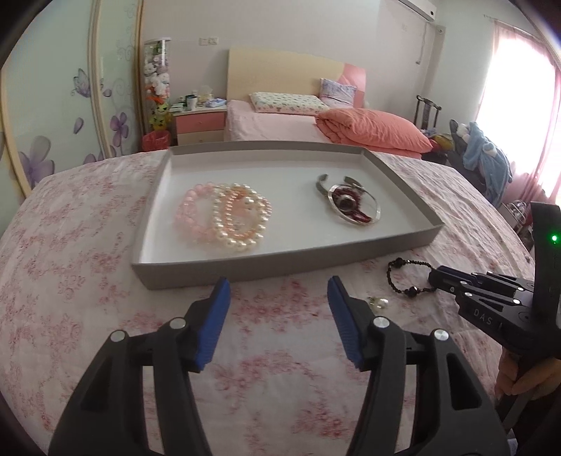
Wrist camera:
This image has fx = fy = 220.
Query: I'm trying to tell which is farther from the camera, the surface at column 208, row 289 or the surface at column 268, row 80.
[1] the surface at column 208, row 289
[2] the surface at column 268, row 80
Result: 2
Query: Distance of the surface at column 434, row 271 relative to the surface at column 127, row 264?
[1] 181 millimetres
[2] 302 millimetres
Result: 2
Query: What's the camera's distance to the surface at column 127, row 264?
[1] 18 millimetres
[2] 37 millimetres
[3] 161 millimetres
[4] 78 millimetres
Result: 3
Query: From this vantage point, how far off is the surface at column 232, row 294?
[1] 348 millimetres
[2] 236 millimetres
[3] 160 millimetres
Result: 3
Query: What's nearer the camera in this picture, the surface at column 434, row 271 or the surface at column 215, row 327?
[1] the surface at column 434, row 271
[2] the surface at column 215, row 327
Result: 2
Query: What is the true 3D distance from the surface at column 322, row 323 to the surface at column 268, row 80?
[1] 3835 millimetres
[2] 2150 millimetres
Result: 2
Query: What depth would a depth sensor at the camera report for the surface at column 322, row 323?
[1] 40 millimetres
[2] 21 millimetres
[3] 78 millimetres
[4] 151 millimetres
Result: 4
